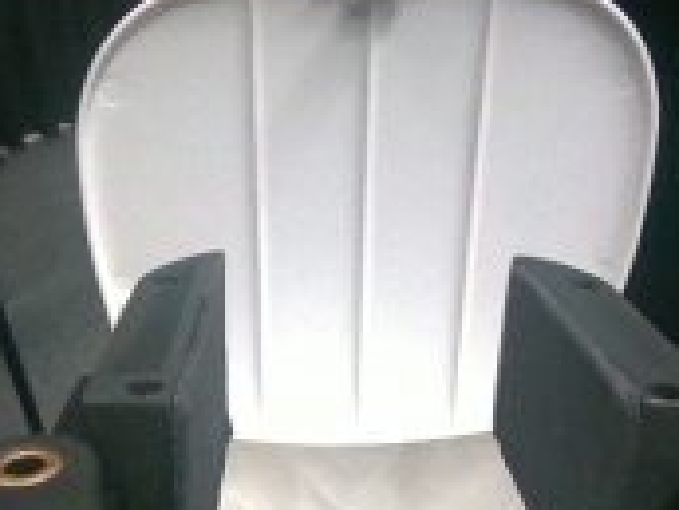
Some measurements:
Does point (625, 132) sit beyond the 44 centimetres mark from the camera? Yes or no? No
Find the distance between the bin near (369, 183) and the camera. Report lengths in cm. 25.8 centimetres
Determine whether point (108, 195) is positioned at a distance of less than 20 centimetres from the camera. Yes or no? No
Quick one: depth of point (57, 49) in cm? 242.5 centimetres
